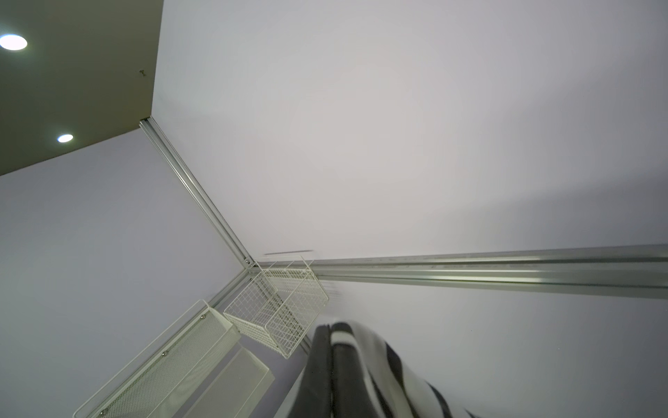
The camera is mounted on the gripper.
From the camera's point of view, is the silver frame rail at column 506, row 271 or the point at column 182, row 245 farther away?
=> the point at column 182, row 245
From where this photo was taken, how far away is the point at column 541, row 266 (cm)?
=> approx. 25.1 cm
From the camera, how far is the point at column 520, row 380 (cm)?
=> approx. 37.1 cm
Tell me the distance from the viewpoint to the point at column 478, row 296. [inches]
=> approx. 13.2 in
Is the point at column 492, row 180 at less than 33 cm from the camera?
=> yes
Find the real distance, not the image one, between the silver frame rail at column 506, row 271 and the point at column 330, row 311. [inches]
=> approx. 19.0 in
